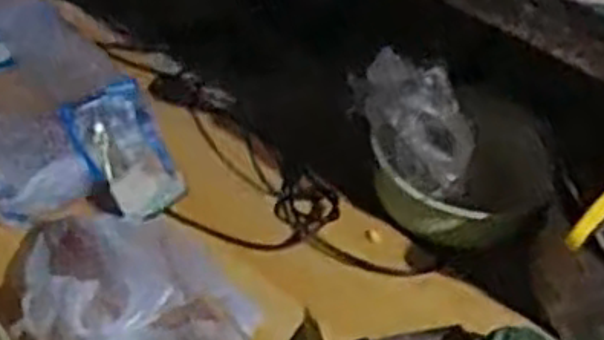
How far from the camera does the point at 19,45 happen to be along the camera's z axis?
3.348 feet

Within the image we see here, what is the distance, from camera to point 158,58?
1139 millimetres

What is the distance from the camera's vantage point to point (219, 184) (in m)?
0.998

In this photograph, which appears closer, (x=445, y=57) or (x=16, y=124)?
(x=16, y=124)

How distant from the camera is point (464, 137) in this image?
0.879 m

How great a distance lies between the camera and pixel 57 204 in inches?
35.32

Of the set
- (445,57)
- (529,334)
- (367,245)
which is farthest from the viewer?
(445,57)

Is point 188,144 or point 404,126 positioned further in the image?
point 188,144

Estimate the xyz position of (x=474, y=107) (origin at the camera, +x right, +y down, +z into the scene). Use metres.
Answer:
(0.182, -0.066, 1.083)

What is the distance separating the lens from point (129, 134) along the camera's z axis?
93.5 centimetres

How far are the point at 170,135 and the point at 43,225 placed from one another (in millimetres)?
207

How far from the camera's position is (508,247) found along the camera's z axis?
971mm

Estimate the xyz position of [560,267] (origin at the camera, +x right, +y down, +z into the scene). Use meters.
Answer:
(0.239, 0.091, 0.955)

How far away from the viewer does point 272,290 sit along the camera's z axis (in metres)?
0.920

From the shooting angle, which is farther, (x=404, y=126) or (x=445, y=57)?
(x=445, y=57)

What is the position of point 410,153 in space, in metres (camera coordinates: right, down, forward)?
(0.096, -0.014, 0.908)

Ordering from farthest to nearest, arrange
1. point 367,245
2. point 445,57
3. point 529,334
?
point 445,57, point 367,245, point 529,334

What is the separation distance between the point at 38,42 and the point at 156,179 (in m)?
0.210

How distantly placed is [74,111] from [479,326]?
16.55 inches

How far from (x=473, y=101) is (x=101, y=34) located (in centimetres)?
43.3

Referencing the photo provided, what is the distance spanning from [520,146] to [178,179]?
0.378 meters

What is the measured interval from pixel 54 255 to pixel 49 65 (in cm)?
26.0

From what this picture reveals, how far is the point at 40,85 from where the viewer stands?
1.043m
